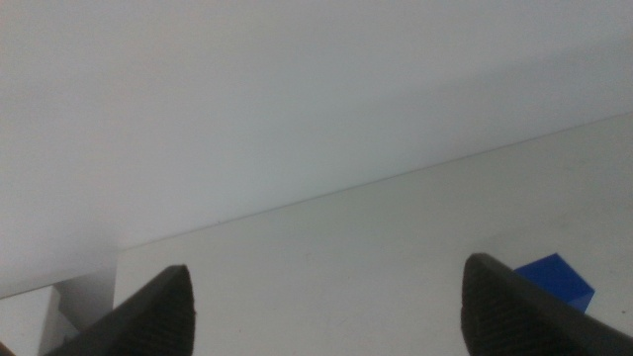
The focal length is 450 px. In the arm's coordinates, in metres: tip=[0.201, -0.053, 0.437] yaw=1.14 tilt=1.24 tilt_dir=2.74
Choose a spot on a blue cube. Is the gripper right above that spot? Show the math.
Blue cube: at (556, 279)
Going straight down, the gripper lands: below the image
Offset right in the image ≈ 0.198 m
Offset up in the image ≈ 0.196 m
Image right, in the arm's axes = (cos(yaw), sin(yaw)) = (cos(1.14), sin(1.14)) = (0.418, 0.909)
Image up, in the arm's axes = (-sin(yaw), cos(yaw)) = (-0.909, 0.418)
Move = offset right · image right + offset up · image up = 0.198 · (0.418, 0.909) + 0.196 · (-0.909, 0.418) = (-0.095, 0.262) m
New position = tip + move = (0.201, -0.053) + (-0.095, 0.262) = (0.106, 0.209) m
Length of the move = √((-0.095)² + 0.262²) = 0.279 m
Lined up (within 0.02 m)? 0.279 ≥ 0.02, so no
